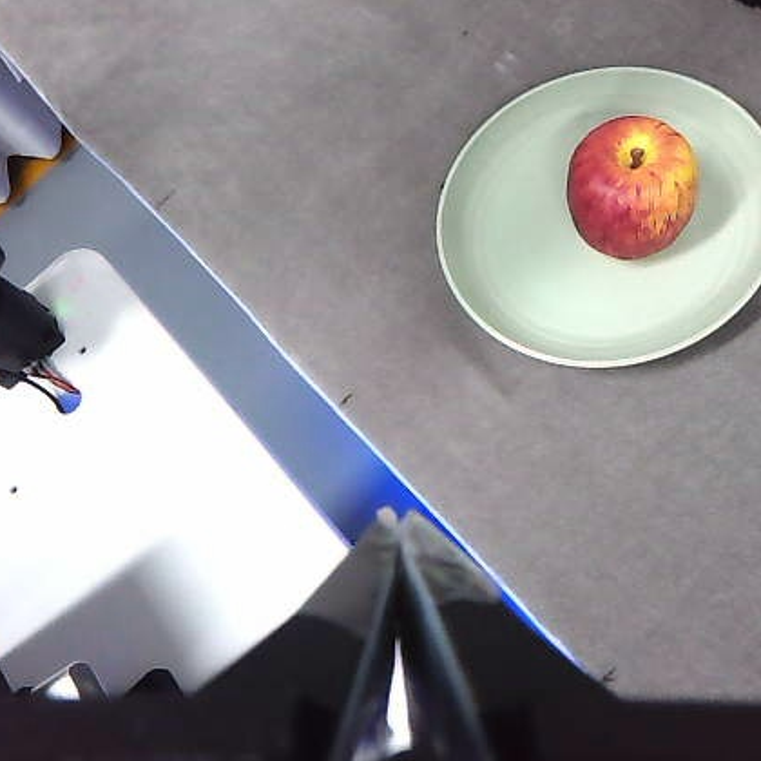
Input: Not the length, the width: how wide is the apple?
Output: ~2.7 in
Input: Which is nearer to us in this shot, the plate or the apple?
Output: The apple
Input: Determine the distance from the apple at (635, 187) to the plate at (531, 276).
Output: ~3.6 in
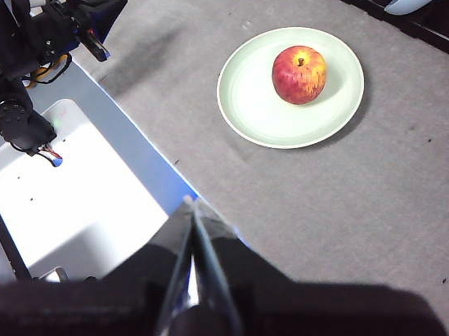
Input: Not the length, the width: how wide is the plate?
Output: ~7.8 in
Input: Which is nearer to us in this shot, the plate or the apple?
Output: The apple
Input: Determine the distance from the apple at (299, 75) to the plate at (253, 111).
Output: ~3.7 in
